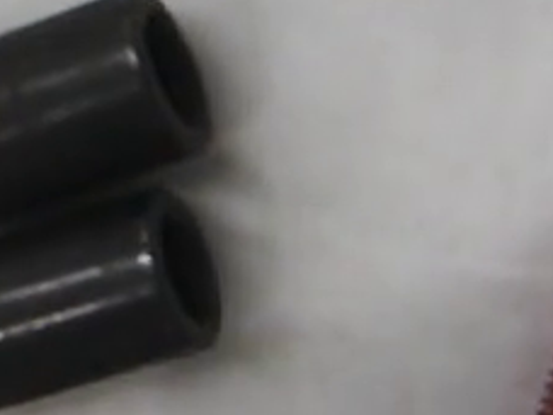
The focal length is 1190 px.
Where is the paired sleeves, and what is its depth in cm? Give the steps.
Location: (35, 311)
Edge pixels: (12, 235), (58, 391)
Size in pixels = √((58 − 12)² + (391 − 235)²) = 163 px
Physical size ≈ 1.7 cm
Distance = focal length × physical size ÷ size in pixels = 1190 × 1.7 ÷ 163 = 12.4 cm
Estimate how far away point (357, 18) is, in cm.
12.8
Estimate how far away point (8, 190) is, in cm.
12.0
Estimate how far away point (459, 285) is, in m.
0.129
